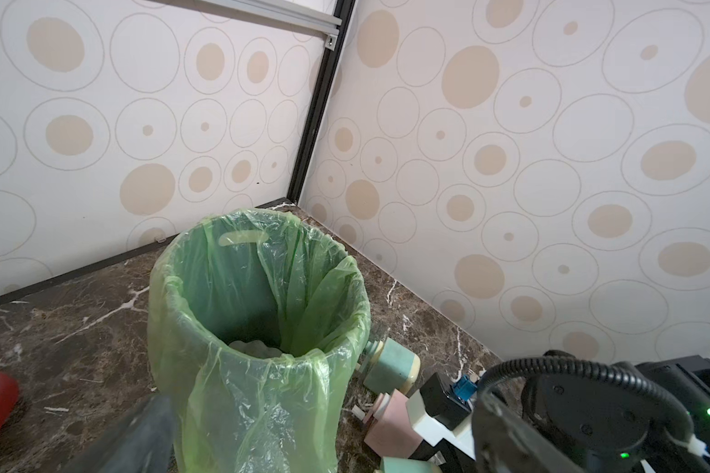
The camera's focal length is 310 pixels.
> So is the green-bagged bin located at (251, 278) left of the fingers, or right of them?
left
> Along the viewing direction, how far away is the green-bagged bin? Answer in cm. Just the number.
40.2
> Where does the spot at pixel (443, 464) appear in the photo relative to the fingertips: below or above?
below
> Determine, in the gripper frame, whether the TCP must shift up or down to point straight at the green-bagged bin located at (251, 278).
down
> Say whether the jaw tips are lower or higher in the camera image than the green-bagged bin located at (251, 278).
lower
